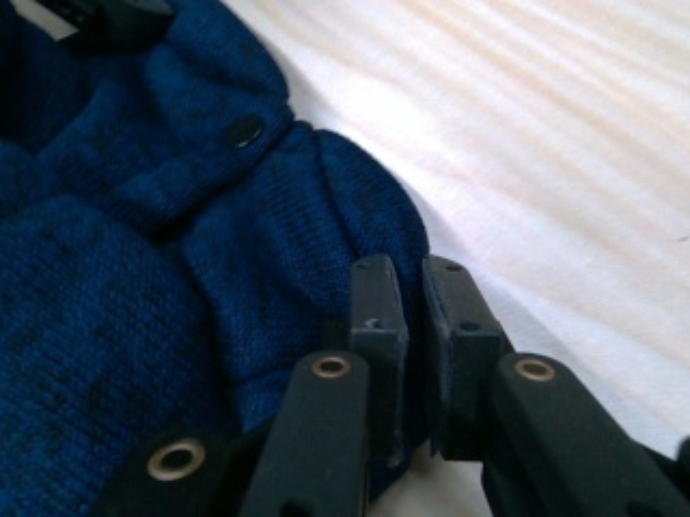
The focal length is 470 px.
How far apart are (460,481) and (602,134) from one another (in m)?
0.104

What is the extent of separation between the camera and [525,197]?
0.129 m

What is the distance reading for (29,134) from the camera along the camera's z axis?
0.111m

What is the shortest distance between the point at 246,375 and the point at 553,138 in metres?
0.110

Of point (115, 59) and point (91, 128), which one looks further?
point (115, 59)

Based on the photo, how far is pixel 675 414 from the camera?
10.3 centimetres

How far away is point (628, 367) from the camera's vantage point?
108 millimetres

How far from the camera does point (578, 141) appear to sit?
0.439 ft

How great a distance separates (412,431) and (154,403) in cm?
4.7

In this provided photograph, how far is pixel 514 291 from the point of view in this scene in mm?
119

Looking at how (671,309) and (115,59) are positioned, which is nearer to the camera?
(671,309)

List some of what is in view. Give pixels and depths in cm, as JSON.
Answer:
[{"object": "knit", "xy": [61, 268], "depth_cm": 7.8}, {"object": "dark snap", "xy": [244, 132], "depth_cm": 11.0}]

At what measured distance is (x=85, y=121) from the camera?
0.106 meters

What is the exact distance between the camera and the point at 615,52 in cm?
14.5

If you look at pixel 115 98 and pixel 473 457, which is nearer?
pixel 473 457

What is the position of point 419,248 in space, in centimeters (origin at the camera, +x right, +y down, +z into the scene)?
(1.6, -0.2, 9.9)

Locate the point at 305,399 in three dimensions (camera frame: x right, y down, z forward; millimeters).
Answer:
(-5, 18, 60)

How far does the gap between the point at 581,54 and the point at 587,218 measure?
5.9 cm
